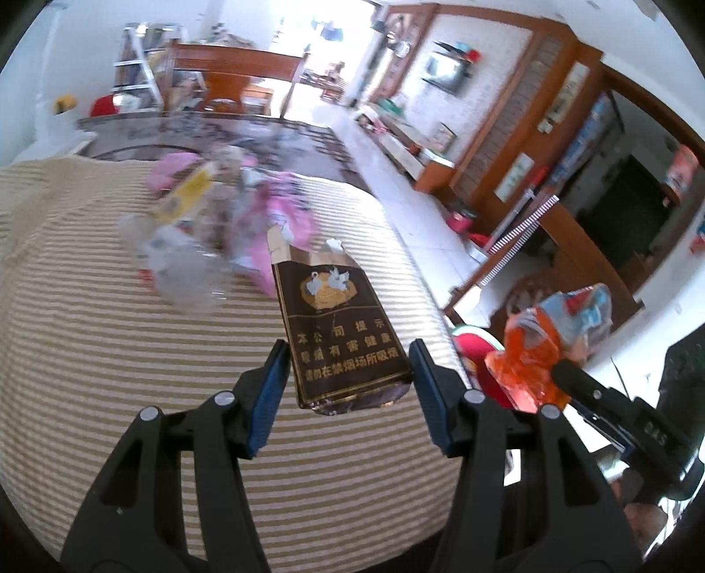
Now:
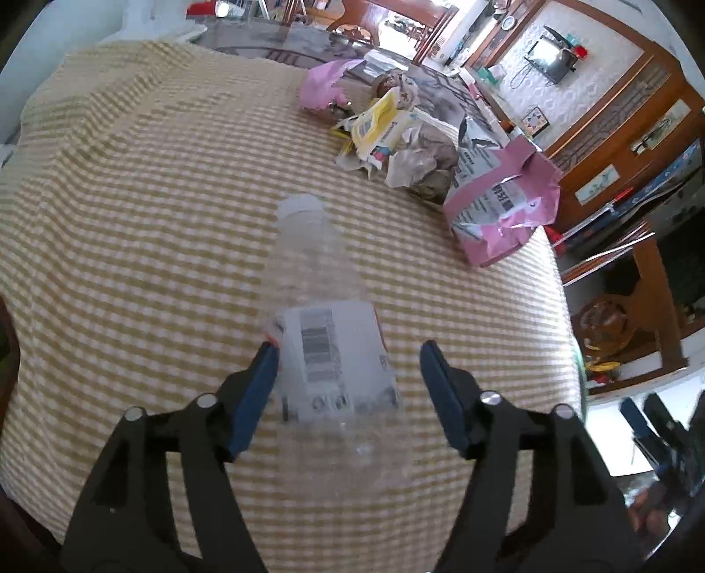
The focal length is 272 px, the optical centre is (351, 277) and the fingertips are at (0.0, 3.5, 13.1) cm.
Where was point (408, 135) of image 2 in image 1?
[205, 202]
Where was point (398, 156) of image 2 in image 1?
[195, 223]
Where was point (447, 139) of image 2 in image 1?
[228, 194]
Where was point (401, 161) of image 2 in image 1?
[198, 226]
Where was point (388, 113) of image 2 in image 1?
[199, 188]
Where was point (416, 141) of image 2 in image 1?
[207, 205]
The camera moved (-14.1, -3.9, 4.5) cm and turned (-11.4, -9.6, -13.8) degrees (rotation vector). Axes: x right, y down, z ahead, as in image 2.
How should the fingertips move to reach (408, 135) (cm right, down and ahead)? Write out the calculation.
Same point in image 1: (205, 202)
Lens distortion: too large to triangulate
Estimated depth ≈ 22.1 cm
Right of the camera ≈ 5.3 cm
Down from the camera ≈ -12.9 cm
From the fingertips = (right, down, depth) - fingertips = (5.3, -12.9, 22.1) - (0.0, 3.5, 13.1) = (5.3, -16.4, 9.0) cm
Between the fingers? no
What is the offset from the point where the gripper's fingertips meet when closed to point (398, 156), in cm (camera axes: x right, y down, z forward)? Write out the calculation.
Same point in image 1: (195, 223)
Lens distortion: too large to triangulate
Estimated depth ≈ 21.9 cm
Right of the camera ≈ 4.2 cm
Down from the camera ≈ -10.6 cm
From the fingertips = (right, down, depth) - fingertips = (4.2, -10.6, 21.9) - (0.0, 3.5, 13.1) = (4.2, -14.1, 8.8) cm
Between the fingers? no
